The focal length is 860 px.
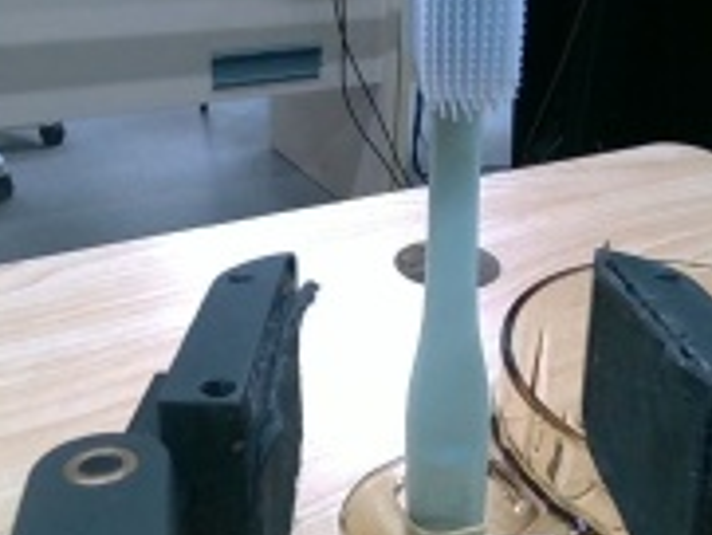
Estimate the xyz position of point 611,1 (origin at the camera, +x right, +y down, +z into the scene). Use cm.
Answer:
(41.5, -43.0, 138.4)

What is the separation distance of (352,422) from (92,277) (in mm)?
154

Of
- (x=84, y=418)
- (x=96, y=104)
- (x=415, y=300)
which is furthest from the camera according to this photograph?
(x=96, y=104)

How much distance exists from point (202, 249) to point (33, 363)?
111 mm

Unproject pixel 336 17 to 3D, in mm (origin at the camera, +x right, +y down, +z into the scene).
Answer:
(-36, -463, 1589)

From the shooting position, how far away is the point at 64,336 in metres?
0.339

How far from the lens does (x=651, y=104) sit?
60.27 inches

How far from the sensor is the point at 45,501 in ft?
0.209

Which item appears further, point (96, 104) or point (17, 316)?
point (96, 104)

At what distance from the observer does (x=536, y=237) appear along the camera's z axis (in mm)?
435

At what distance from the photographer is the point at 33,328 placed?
0.345 metres

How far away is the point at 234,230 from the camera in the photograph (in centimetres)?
43.3

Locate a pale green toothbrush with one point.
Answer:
(450, 395)

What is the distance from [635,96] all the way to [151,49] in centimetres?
84.7

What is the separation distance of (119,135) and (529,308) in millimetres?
2331

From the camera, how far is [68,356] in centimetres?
32.8

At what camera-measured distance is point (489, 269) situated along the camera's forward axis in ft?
1.325

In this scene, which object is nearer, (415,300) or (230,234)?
(415,300)
